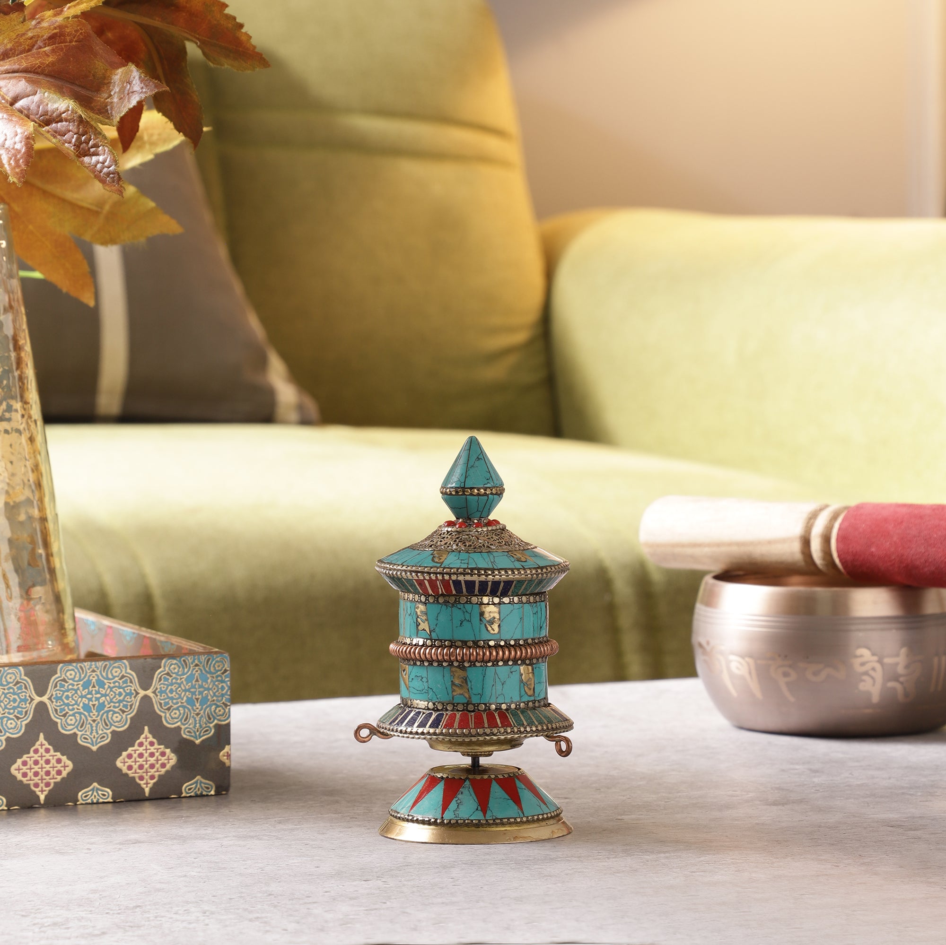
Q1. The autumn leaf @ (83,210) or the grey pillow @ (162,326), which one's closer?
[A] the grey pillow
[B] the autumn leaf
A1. B

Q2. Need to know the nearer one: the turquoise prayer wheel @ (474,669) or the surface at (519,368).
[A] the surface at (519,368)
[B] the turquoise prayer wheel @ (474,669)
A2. B

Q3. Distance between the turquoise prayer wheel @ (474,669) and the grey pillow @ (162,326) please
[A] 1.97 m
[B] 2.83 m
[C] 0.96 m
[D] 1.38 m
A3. C

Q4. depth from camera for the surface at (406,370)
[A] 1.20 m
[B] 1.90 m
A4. B

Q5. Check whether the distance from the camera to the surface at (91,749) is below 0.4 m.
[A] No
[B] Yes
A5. A

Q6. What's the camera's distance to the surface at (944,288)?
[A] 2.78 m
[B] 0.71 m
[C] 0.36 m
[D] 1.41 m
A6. D

